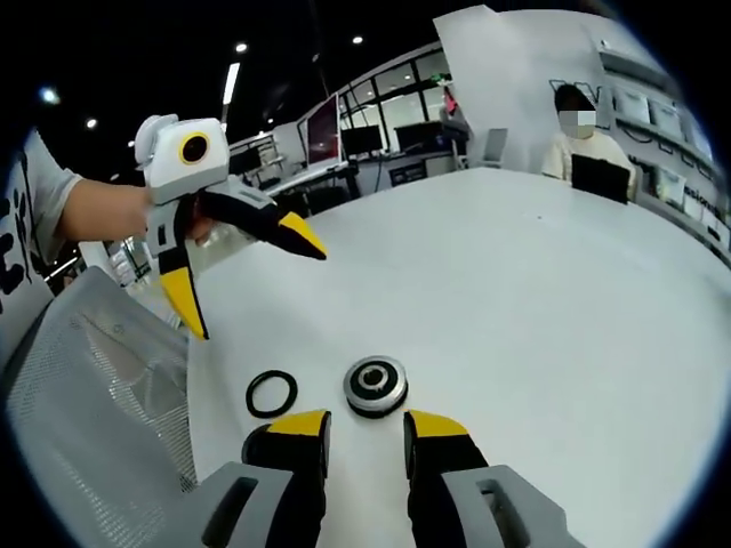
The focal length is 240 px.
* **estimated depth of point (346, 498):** 0.100 m.
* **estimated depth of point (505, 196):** 0.490 m.
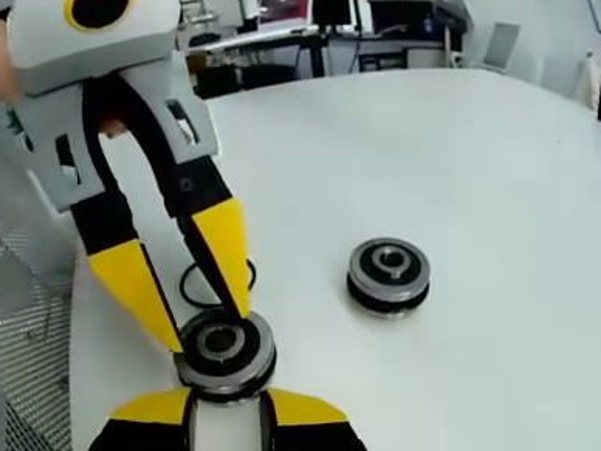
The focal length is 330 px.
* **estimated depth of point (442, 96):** 0.528 m.
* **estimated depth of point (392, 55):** 1.929 m.
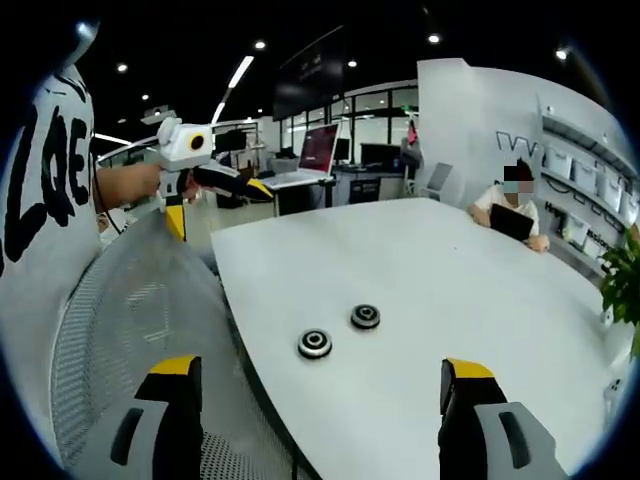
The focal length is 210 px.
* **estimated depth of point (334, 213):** 0.775 m.
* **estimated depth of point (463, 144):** 1.757 m.
